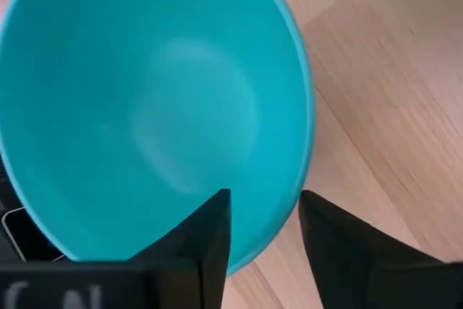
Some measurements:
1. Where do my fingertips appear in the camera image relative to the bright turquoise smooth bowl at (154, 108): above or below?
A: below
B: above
A
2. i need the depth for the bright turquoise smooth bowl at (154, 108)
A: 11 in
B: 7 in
B
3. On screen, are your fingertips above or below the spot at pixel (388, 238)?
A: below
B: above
B
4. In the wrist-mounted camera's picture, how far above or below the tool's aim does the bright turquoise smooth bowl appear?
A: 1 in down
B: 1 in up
B
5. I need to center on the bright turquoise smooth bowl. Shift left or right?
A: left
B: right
A
